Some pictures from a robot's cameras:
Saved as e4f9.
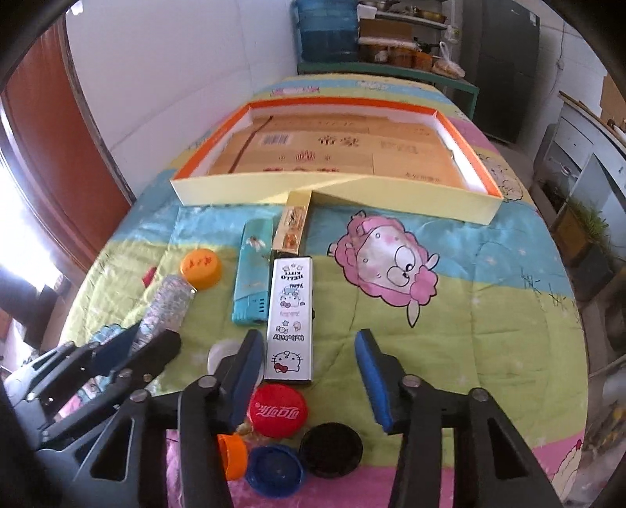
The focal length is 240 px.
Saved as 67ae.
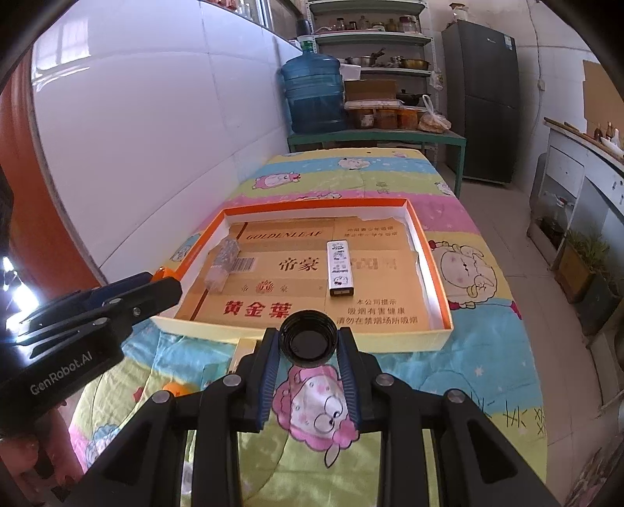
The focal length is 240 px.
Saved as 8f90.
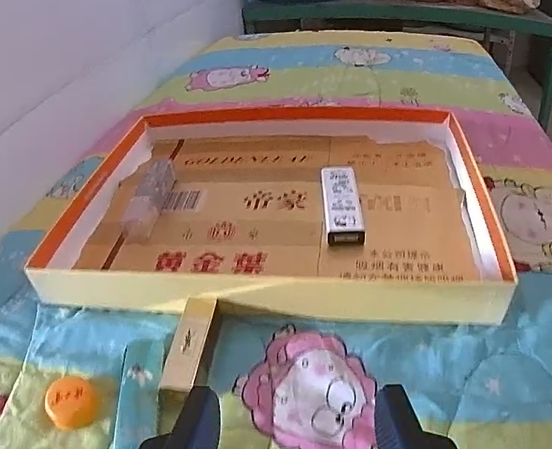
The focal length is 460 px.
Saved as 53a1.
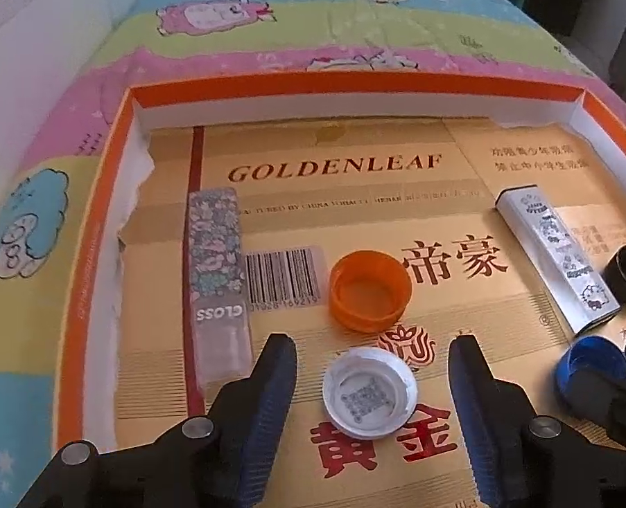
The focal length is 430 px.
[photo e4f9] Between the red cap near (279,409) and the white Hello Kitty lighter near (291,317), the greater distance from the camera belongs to the white Hello Kitty lighter.
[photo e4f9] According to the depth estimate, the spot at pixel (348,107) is 11.7 inches from the camera.
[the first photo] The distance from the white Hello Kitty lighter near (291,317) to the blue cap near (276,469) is 3.4 inches.
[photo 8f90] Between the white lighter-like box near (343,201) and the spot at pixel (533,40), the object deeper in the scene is the spot at pixel (533,40).
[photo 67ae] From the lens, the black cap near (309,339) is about 4.8 inches away.
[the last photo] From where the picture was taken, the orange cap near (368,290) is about 6.5 inches away.
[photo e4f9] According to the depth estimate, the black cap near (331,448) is 3.6 inches from the camera.
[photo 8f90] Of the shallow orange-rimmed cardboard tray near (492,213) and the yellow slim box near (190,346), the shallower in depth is the yellow slim box.
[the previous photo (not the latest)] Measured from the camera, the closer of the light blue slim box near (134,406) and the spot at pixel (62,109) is the light blue slim box near (134,406).
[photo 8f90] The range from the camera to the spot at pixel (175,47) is 28.1 inches.
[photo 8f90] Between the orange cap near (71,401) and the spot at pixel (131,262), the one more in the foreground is the orange cap near (71,401).
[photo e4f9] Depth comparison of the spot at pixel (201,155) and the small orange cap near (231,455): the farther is the spot at pixel (201,155).
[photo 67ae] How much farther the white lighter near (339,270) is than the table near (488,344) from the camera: 3.2 inches.
